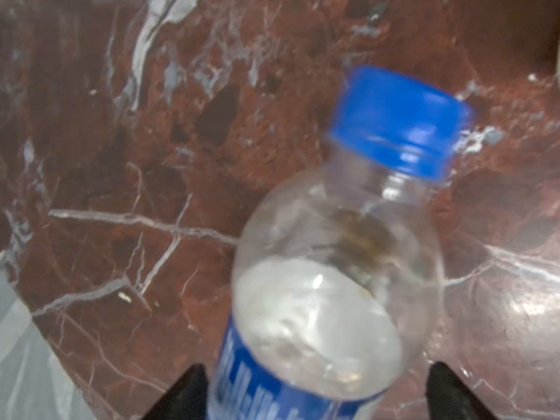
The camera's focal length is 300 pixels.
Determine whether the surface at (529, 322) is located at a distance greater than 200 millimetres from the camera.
no
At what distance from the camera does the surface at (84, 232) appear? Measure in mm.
188 millimetres
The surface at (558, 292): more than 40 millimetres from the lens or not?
yes
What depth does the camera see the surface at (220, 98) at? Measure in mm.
129 millimetres
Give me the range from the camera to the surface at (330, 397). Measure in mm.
76 millimetres
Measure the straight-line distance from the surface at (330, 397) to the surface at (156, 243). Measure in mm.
122 millimetres
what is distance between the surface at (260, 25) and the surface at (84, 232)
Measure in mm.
147 millimetres
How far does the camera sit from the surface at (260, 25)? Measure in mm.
113 millimetres
